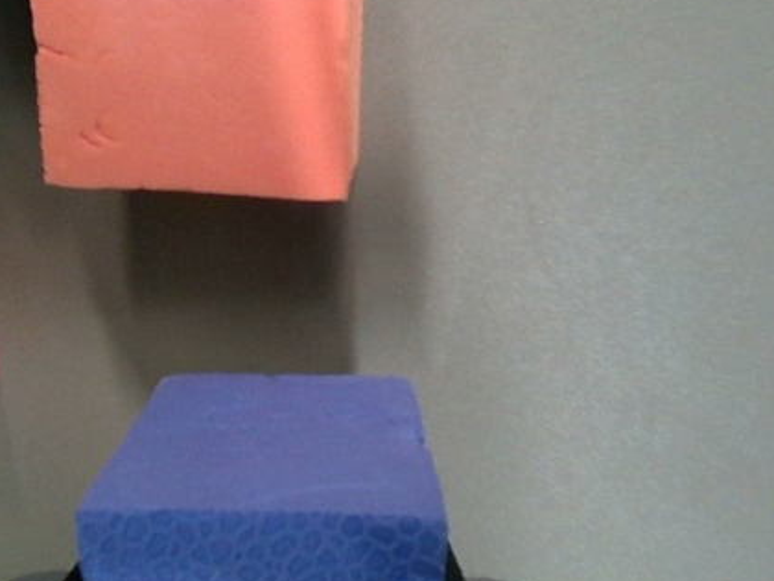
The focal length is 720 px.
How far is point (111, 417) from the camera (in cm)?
22.5
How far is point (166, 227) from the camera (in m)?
0.204
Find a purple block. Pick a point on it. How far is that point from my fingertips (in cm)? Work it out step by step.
Where the fingertips would meet: pixel (279, 560), depth: about 16.4 cm
Purple block: pixel (264, 521), depth: about 11.2 cm
Ahead = object depth - fingertip depth = 11.2 - 16.4 = -5.2 cm
Right of the fingertips: about 0.1 cm
Down from the fingertips: about -2.6 cm
Total distance = sqrt(ahead^2 + right^2 + down^2) = sqrt((-5.2)^2 + 0.1^2 + (-2.6)^2) = 5.8 cm
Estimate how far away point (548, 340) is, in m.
0.203
